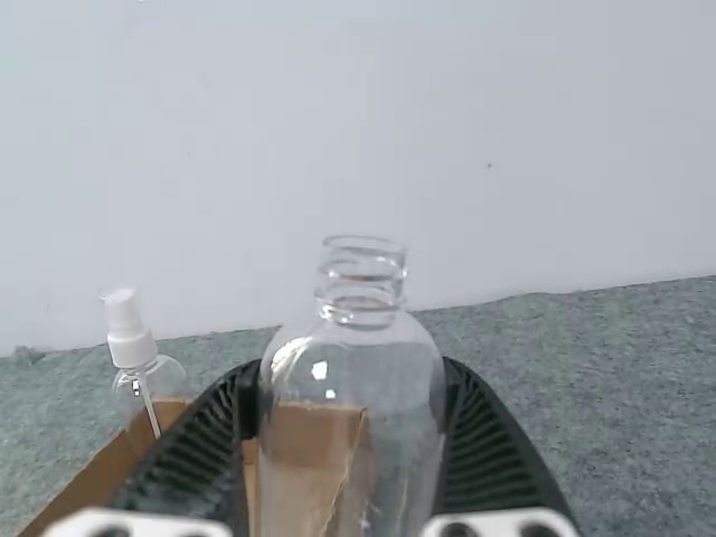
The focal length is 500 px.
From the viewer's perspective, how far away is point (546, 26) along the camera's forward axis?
15.01 inches

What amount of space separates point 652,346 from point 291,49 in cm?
35.4

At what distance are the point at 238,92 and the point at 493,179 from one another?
222mm

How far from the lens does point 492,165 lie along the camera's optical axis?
1.405 ft

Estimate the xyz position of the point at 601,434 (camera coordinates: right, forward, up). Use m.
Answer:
(0.147, 0.319, -0.104)

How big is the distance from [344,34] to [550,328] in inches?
11.36

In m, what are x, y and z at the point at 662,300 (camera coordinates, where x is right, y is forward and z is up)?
(0.252, 0.434, -0.027)

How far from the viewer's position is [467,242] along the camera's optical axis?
1.515 feet

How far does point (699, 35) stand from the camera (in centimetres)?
38.3

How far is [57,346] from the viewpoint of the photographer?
53.4 cm

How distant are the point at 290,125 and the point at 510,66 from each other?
180 mm

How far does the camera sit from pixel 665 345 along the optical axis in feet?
1.250

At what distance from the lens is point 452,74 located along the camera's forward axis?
1.298 feet

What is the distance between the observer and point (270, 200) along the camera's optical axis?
1.472ft

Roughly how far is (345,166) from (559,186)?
0.186m

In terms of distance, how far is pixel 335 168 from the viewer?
1.416ft

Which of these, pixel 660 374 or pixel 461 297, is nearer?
pixel 660 374

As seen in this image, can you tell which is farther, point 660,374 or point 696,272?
point 696,272

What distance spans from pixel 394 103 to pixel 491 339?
21.2 cm

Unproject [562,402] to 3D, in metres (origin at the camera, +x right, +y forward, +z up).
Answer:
(0.134, 0.349, -0.092)
